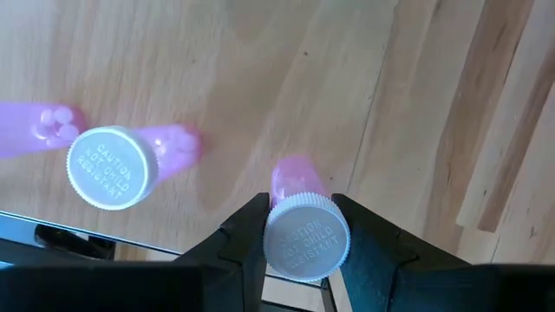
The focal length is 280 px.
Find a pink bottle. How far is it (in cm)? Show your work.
Pixel: (41, 126)
Opposite edges: (42, 103), (42, 150)
Apparent span = 150 - 103 = 47 px
Real span ≈ 2.3 cm
Depth = focal length * real span / apparent span = 280 * 2.3 / 47 = 13.7 cm
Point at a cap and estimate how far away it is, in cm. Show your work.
Pixel: (307, 235)
Opposite edges: (306, 192), (306, 281)
Apparent span = 281 - 192 = 89 px
Real span ≈ 2.6 cm
Depth = focal length * real span / apparent span = 280 * 2.6 / 89 = 8.2 cm
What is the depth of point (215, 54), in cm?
13.7
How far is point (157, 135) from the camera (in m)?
0.14
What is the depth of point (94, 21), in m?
0.14
